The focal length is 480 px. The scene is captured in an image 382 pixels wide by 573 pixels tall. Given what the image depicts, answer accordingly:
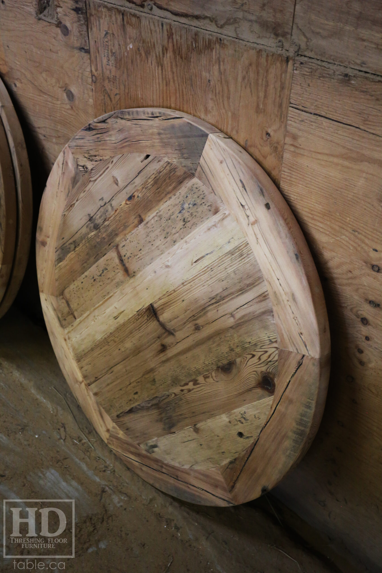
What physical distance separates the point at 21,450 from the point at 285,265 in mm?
1211

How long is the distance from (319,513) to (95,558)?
2.22 feet

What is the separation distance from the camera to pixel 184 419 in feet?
4.25

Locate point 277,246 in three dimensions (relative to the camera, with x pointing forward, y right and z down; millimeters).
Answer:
(983, 180, -82)

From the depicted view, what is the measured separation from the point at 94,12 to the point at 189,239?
64cm

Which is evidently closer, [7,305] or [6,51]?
[6,51]

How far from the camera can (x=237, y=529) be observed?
149 cm

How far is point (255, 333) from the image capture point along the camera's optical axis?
1081 mm

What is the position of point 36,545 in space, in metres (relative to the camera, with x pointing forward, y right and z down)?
(1.41, -0.46, 0.77)

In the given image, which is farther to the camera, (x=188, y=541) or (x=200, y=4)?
(x=188, y=541)

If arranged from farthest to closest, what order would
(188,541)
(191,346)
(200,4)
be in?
(188,541) > (191,346) > (200,4)

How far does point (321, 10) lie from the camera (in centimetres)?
84

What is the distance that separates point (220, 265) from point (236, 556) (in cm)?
92

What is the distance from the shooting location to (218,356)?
3.83ft

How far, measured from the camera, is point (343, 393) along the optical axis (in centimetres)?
116

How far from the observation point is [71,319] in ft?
4.86

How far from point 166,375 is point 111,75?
81cm

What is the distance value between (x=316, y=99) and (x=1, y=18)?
112 centimetres

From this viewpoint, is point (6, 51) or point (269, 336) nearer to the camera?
point (269, 336)

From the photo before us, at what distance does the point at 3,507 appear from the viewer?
1.50m

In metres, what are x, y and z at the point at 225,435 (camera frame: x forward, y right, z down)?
(1.23, 0.09, 0.39)

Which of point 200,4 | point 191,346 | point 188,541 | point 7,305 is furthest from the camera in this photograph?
point 7,305

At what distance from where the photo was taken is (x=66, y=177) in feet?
4.54
